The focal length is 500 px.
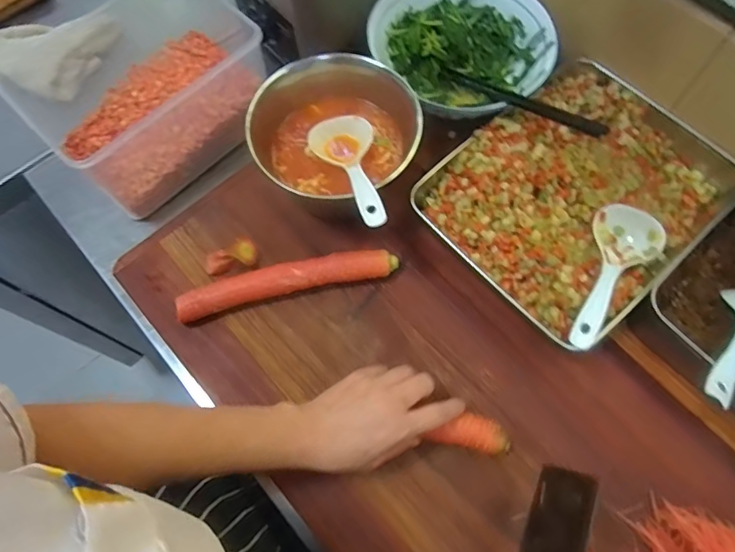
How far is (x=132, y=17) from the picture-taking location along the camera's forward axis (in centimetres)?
66.3

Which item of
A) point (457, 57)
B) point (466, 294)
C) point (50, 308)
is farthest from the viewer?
point (50, 308)

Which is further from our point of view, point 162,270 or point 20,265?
point 20,265

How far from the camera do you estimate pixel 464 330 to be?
20.19 inches

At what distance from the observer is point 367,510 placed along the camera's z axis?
47.4 cm

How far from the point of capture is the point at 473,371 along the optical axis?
501 mm

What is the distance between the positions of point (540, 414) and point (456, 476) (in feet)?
0.325

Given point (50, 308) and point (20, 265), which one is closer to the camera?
point (20, 265)

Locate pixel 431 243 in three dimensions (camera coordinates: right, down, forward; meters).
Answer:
(0.067, -0.034, 0.525)

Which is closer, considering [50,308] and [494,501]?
[494,501]

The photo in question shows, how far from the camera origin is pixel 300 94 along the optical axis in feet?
1.747

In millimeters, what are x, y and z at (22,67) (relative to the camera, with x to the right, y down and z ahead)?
(-424, -256, 617)

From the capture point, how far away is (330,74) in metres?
0.528

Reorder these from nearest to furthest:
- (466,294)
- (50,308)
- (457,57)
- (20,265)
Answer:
(466,294)
(457,57)
(20,265)
(50,308)

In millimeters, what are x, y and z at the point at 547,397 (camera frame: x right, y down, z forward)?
(172, 116, 482)

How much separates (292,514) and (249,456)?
0.127 metres

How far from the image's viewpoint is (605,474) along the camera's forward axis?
0.458 meters

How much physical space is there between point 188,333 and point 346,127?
26.8 cm

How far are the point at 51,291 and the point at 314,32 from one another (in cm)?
58.0

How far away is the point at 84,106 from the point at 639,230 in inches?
26.76

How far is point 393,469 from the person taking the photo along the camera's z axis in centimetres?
47.9

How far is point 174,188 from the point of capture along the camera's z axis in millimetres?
576

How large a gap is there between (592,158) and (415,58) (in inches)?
9.12
